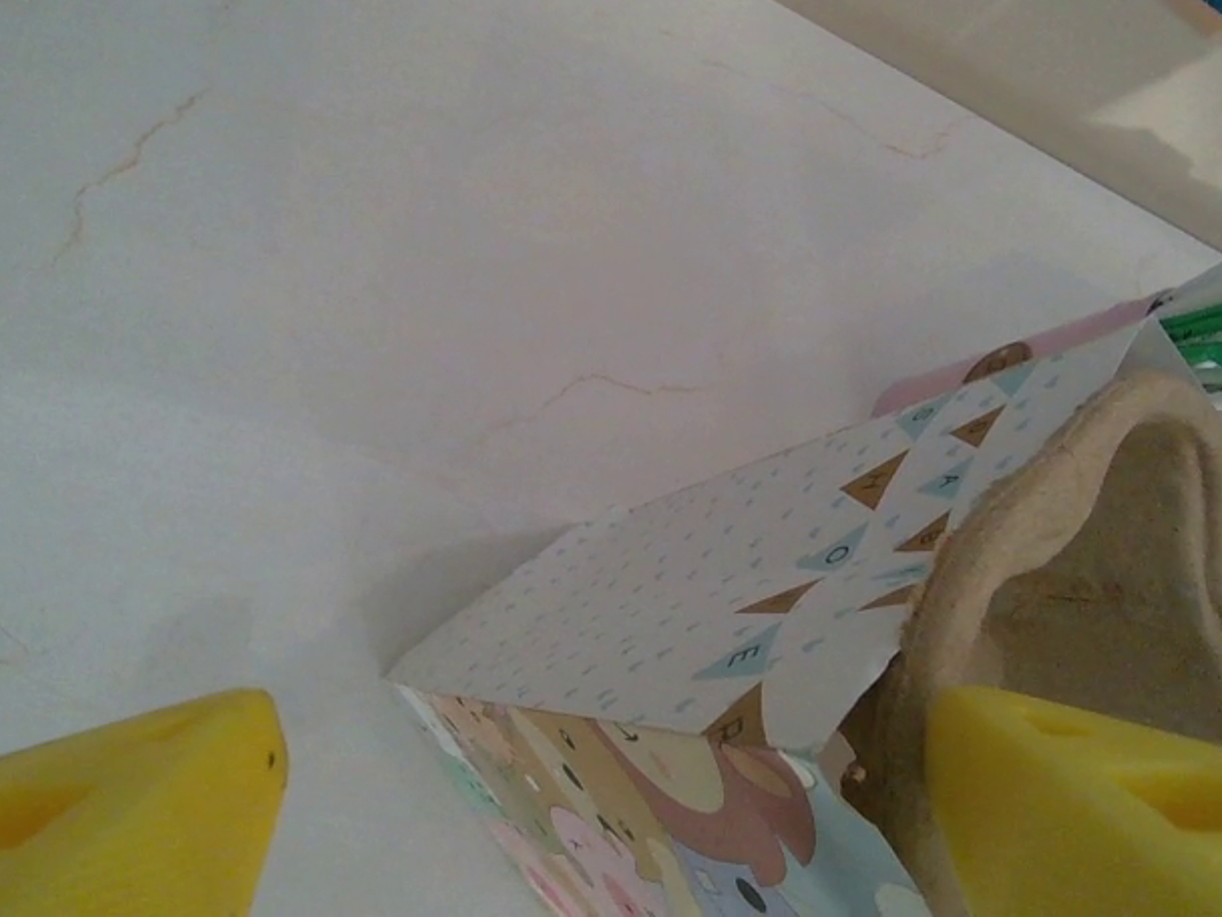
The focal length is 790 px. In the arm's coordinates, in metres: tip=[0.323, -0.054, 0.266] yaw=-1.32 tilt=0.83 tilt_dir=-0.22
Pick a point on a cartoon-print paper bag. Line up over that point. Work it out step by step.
Cartoon-print paper bag: pixel (634, 704)
Where the gripper would land: (320, 678)
Gap right in the image ≈ 0.022 m
Gap up in the image ≈ 0.001 m
Image right, in the arm's axes = (cos(yaw), sin(yaw)) = (cos(-1.32), sin(-1.32)) = (0.248, -0.969)
Image up, in the arm's axes = (-sin(yaw), cos(yaw)) = (0.969, 0.248)
Move = gap right · image right + gap up · image up = 0.022 · (0.248, -0.969) + 0.001 · (0.969, 0.248) = (0.006, -0.021) m
Goal = tip + move = (0.323, -0.054) + (0.006, -0.021) = (0.329, -0.075) m
Length of the move = √(0.006² + (-0.021)²) = 0.022 m
Lined up already (within 0.02 m)? 0.022 ≥ 0.02, so no
